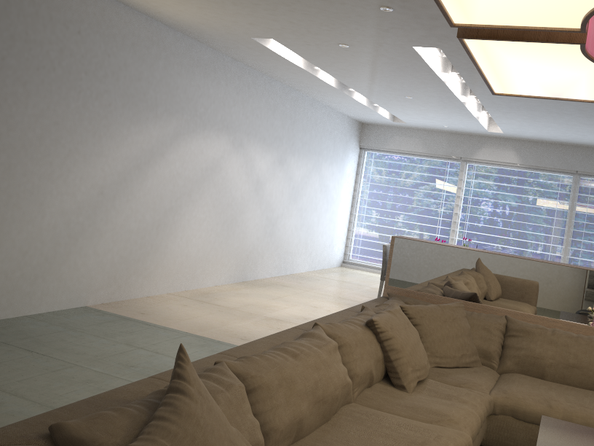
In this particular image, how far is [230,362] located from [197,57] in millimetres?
4784

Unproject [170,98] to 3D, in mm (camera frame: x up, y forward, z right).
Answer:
(1169, 6013, -1180)

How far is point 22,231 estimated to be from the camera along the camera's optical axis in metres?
4.71

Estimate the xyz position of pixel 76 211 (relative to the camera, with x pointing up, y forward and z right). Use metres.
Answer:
(0.09, 5.16, -1.74)

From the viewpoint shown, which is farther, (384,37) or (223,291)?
(223,291)

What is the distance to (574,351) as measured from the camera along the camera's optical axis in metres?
3.44

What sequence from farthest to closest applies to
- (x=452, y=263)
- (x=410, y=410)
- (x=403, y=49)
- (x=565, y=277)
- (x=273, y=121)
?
(x=273, y=121) → (x=403, y=49) → (x=452, y=263) → (x=565, y=277) → (x=410, y=410)

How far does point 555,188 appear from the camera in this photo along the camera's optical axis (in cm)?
993

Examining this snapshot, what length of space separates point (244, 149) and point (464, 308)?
427cm

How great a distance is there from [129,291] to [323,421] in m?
3.96

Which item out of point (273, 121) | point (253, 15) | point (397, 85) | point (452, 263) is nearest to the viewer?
point (452, 263)

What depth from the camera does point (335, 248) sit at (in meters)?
10.8

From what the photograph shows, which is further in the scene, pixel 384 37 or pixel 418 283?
pixel 384 37

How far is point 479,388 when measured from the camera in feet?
10.5

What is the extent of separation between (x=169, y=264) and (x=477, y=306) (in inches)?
136

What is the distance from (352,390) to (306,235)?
6869mm

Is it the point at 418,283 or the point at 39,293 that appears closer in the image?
the point at 418,283

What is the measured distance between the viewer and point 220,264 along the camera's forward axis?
24.2ft

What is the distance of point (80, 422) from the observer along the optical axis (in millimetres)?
1441

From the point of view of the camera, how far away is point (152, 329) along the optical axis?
5009 mm

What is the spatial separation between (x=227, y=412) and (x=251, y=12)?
3758 mm

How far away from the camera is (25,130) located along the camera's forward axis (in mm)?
4568

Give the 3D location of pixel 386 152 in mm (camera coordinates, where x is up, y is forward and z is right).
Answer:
(1212, 10999, 1539)
